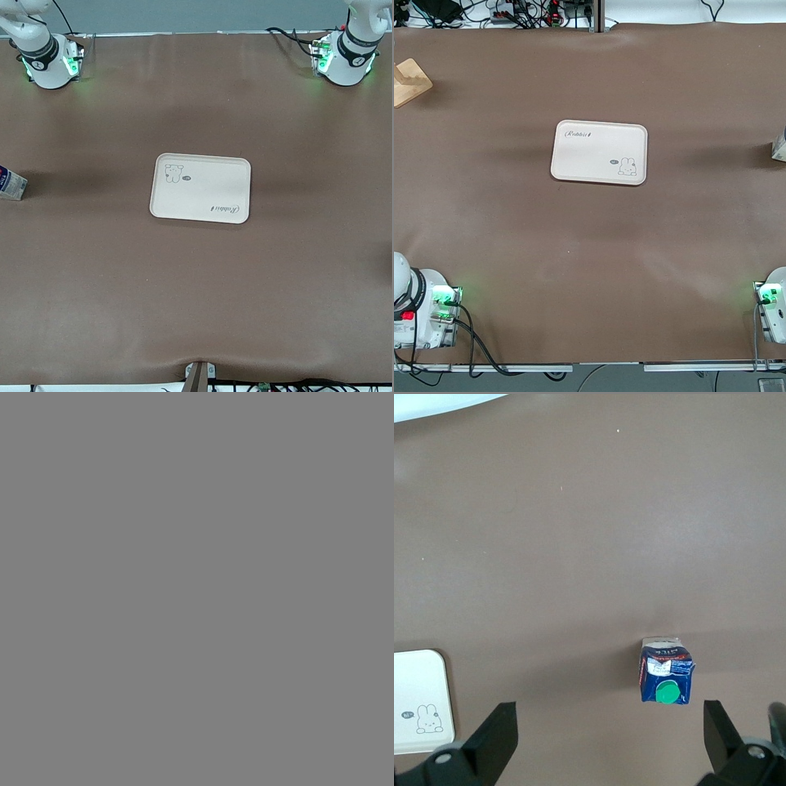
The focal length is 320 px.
the milk at 665,676 left or right of hand: right
forward gap from the fingertips along the approach axis to the milk at 665,676: 24.5 centimeters
